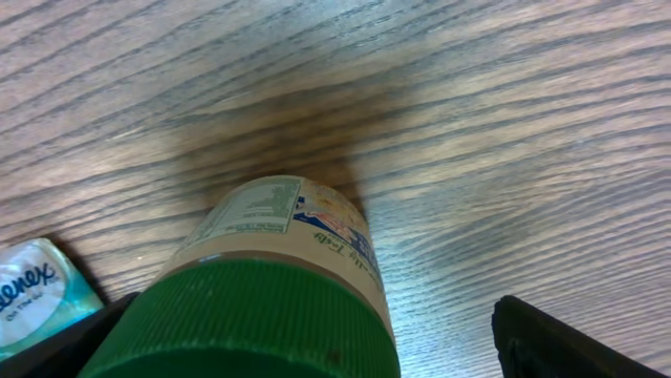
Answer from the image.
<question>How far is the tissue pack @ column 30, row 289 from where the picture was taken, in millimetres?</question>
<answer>Estimated at 117mm.</answer>
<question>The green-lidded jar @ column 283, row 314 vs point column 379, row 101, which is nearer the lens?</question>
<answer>It looks like the green-lidded jar @ column 283, row 314 is nearer.</answer>
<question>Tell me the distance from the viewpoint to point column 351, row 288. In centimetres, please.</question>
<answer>Its depth is about 7.6cm.</answer>
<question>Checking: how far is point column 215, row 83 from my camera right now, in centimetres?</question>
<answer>Approximately 11.8cm.</answer>
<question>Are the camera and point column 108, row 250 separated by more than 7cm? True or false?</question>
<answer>true</answer>
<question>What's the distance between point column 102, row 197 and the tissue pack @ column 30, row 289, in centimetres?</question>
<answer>I get 3.8cm.</answer>
